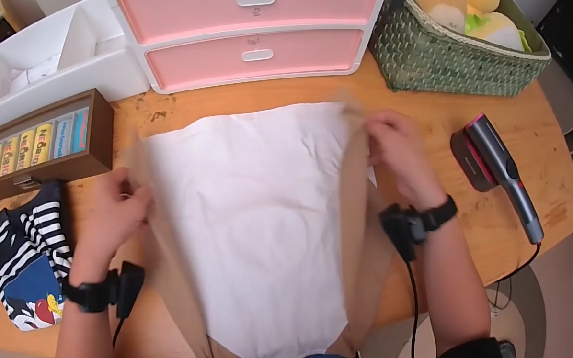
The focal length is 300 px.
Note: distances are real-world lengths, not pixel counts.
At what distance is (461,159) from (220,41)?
1.431ft

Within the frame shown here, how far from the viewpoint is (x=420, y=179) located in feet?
1.049

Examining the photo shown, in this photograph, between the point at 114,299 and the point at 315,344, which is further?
the point at 315,344

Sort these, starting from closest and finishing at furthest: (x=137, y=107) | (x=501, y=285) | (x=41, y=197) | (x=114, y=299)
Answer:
(x=114, y=299) < (x=41, y=197) < (x=137, y=107) < (x=501, y=285)

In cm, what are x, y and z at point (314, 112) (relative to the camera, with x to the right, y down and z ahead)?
(4.6, -10.5, 45.7)

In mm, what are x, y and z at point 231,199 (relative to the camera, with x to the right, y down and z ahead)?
(-74, 28, 398)

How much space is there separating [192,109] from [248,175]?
0.149 metres

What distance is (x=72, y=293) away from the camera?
228 millimetres

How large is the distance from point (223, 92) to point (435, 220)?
0.370 meters

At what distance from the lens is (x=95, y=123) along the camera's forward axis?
0.361 metres

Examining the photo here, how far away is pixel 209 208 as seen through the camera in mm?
392

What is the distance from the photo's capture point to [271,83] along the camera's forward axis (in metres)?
0.486

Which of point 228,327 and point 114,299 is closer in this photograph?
point 114,299

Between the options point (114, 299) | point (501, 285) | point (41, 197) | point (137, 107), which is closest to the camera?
point (114, 299)

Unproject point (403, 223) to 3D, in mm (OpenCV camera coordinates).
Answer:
(137, 49, 320)

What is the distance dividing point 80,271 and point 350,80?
1.649 feet

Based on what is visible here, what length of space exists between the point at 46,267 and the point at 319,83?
525mm

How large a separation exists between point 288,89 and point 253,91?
0.189ft

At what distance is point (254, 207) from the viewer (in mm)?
398

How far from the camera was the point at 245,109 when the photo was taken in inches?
17.76

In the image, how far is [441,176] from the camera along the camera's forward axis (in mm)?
453

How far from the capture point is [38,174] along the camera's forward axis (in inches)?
13.08

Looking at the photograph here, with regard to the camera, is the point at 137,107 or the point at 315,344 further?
the point at 137,107
